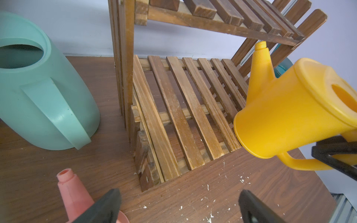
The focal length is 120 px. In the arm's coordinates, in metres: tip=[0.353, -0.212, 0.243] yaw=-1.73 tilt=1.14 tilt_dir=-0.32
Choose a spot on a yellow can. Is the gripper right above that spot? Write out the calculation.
Yellow can: at (285, 120)
Going straight down, the gripper lands at: (143, 209)
Error right in the picture ≈ 0.132 m
Error up in the picture ≈ 0.077 m
Picture right, in the arm's axes = (cos(yaw), sin(yaw)) = (cos(-1.73), sin(-1.73)) = (-0.159, -0.987)
Picture up, in the arm's axes = (-sin(yaw), cos(yaw)) = (0.987, -0.159)
Move = error right * picture right + error up * picture up = 0.132 * (-0.159, -0.987) + 0.077 * (0.987, -0.159) = (0.055, -0.143) m
New position = tip + move = (0.353, -0.212) + (0.055, -0.143) = (0.408, -0.355) m
Length of the move = sqrt(0.055^2 + (-0.143)^2) = 0.153 m
Lined up (within 0.02 m)? 0.153 >= 0.02, so no
